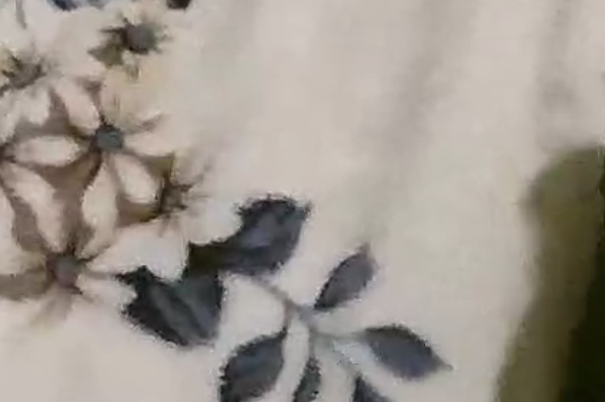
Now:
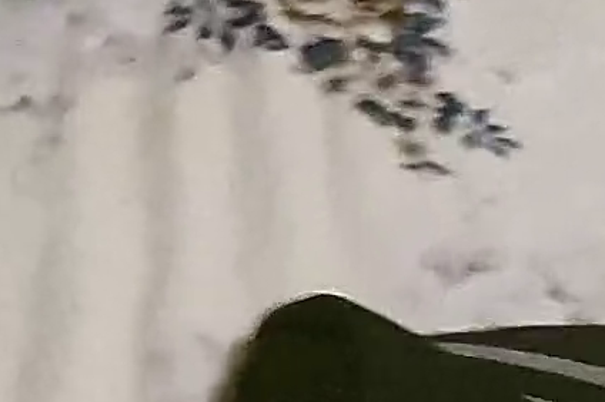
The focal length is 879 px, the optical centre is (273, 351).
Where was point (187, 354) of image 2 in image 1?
[588, 86]
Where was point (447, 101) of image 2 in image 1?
out of view
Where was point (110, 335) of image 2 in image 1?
[502, 62]
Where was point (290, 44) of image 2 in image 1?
out of view
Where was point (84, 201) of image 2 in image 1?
out of view
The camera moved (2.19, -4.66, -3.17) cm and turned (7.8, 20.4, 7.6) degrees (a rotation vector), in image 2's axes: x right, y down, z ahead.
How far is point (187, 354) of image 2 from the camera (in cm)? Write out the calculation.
In image 1: (588, 86)
Lens distortion: too large to triangulate
Depth ≈ 28.6 cm
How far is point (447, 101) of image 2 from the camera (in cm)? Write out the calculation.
In image 1: out of view, so can't triangulate
Depth ≈ 38.7 cm
